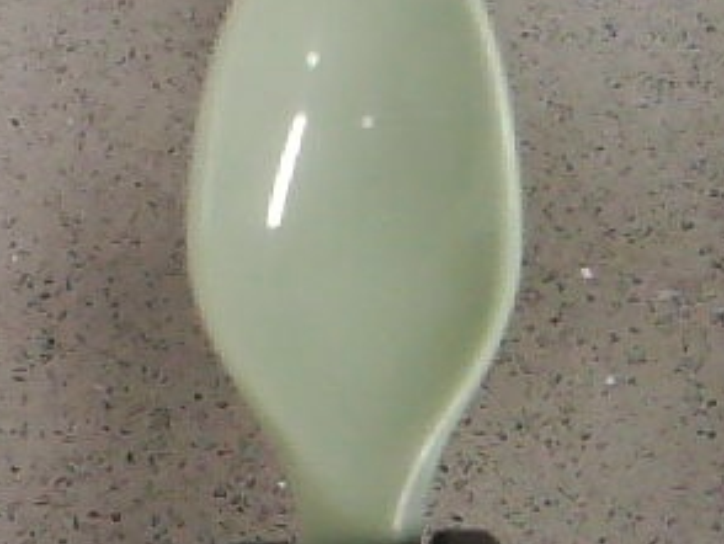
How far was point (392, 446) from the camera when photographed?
0.411ft

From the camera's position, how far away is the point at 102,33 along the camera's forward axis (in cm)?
39.0

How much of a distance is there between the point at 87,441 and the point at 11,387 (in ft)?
0.09

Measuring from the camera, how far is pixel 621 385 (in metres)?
0.35

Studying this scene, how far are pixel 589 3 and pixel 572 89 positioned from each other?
31 millimetres

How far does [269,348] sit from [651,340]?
0.786ft

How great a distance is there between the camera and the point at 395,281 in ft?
0.44

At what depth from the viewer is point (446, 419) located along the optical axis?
5.01 inches

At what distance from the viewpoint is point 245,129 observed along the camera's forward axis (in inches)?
5.74

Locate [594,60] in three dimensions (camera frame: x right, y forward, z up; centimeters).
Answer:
(7.3, 38.4, 6.6)

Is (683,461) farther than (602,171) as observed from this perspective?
No

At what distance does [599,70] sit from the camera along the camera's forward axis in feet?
1.26

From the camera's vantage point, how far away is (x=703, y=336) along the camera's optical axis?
0.35 metres

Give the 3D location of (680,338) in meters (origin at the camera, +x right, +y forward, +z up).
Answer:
(0.092, 0.354, -0.019)

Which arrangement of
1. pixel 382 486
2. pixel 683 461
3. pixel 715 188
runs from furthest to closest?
pixel 715 188
pixel 683 461
pixel 382 486

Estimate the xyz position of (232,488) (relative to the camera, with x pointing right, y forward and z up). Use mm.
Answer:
(-37, 341, -61)

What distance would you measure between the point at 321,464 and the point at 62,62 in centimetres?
29.0

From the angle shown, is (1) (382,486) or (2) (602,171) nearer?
(1) (382,486)

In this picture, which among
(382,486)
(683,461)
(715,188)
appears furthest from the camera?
(715,188)

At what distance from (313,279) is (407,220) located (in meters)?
0.01

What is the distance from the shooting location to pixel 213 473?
1.124ft

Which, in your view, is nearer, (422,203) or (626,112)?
(422,203)

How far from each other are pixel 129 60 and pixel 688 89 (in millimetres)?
175
